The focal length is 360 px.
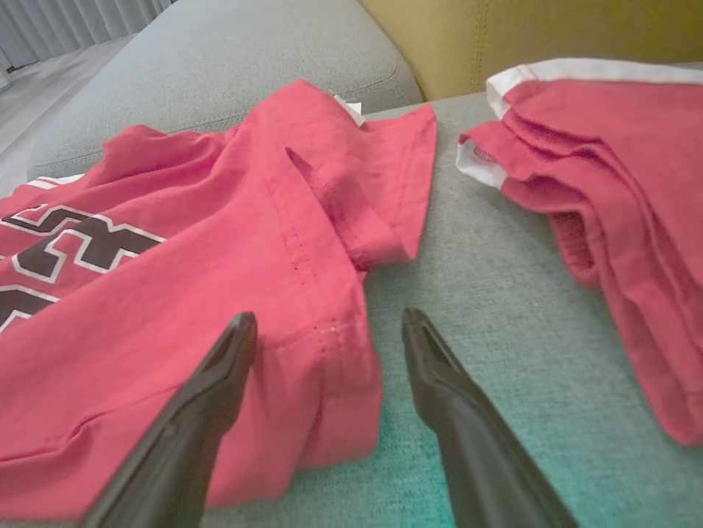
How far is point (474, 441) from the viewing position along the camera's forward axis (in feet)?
0.22

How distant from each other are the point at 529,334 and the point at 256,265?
10.0cm

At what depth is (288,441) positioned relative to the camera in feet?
0.31

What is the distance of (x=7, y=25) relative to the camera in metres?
2.73

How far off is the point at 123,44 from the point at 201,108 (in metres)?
3.11

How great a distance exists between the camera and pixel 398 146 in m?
0.22

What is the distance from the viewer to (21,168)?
1326 mm

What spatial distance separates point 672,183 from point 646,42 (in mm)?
404

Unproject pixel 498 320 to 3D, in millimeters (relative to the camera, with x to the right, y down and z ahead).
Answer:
(52, 21, 132)

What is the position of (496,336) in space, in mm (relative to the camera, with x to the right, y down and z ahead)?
(50, 26, 128)

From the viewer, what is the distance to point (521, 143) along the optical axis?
0.15m

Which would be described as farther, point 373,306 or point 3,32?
point 3,32

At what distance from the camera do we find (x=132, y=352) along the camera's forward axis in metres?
0.12

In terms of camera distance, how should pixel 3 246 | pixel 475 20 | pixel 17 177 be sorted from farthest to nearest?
1. pixel 17 177
2. pixel 475 20
3. pixel 3 246

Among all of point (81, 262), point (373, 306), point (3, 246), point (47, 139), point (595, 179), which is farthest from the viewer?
point (47, 139)

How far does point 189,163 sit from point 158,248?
0.362 feet

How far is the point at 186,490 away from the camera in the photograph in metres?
0.06

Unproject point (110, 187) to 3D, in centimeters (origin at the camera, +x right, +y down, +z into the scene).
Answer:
(-14.9, -4.8, 21.6)

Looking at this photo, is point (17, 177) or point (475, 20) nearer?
point (475, 20)

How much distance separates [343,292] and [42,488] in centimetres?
11.6

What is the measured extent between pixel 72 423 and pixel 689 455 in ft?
0.60

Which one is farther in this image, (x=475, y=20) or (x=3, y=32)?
(x=3, y=32)

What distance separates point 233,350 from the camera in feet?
0.29
